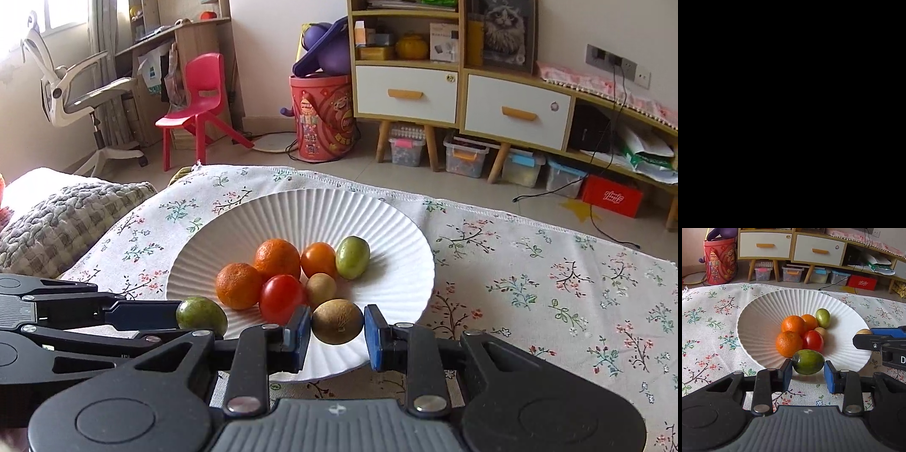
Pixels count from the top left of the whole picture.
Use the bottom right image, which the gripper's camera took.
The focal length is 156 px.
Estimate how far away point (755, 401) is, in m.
0.07
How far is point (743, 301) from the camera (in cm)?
30.5
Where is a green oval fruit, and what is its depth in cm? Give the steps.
Location: (808, 361)
Endpoints: (808, 349), (808, 375)
Apparent size = 375 - 349 = 26 px
Physical size ≈ 2.4 cm
Distance = focal length · physical size / apparent size = 156 · 2.4 / 26 = 14.4 cm
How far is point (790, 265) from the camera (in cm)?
110.4
